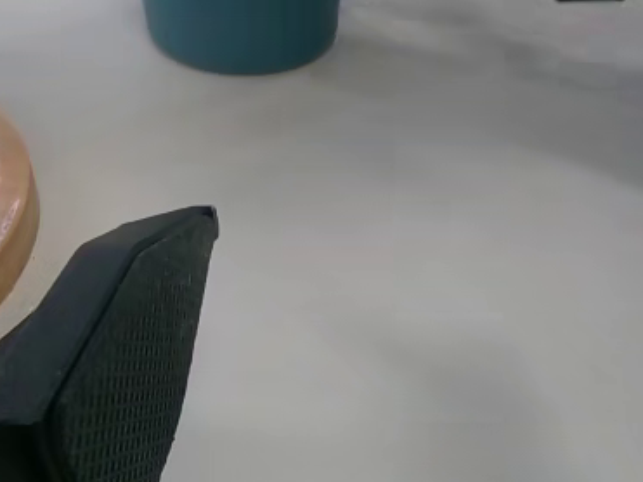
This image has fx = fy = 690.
farther one between the spot at (x=25, y=361) and the spot at (x=506, y=134) - The spot at (x=506, y=134).
the spot at (x=227, y=106) or the spot at (x=38, y=363) in front - The spot at (x=38, y=363).
the spot at (x=408, y=82) z distance from camera - 264 mm.
camera range to the spot at (x=59, y=377) - 64 mm.
the spot at (x=103, y=406) distance from lens - 70 mm.
